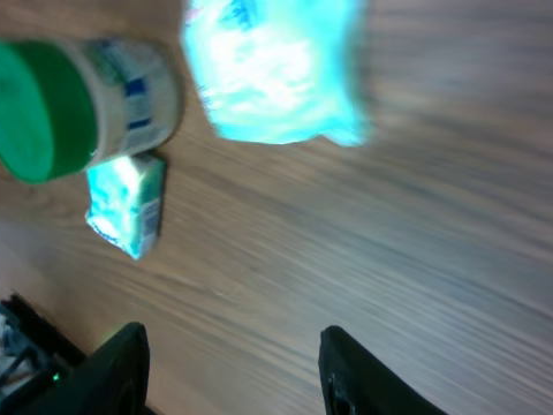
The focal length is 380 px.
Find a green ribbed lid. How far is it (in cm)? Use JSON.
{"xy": [35, 111], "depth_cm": 15.9}
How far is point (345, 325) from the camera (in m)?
0.21
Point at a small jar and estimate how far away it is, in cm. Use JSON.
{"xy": [75, 98], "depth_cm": 16.4}
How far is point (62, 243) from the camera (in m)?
0.37
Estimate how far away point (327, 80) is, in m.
0.15
